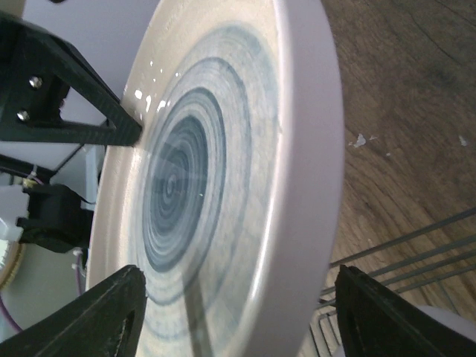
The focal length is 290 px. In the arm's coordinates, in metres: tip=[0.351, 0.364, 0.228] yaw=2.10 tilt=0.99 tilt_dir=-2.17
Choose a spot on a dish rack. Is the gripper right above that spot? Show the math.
Dish rack: at (435, 275)
Going straight down, the gripper lands at: (369, 299)
Offset right in the image ~ 0.054 m
Offset up in the image ~ 0.017 m
Image right, in the arm's axes = (cos(yaw), sin(yaw)) = (cos(2.10), sin(2.10)) = (-0.505, 0.863)
Image up, in the arm's axes = (-sin(yaw), cos(yaw)) = (-0.863, -0.505)
Move = offset right * image right + offset up * image up = 0.054 * (-0.505, 0.863) + 0.017 * (-0.863, -0.505) = (-0.042, 0.038) m
Target = tip + move = (0.351, 0.364) + (-0.042, 0.038) = (0.309, 0.402) m
Length of the move = sqrt((-0.042)**2 + 0.038**2) = 0.057 m
Lined up (within 0.02 m)? 0.057 >= 0.02, so no
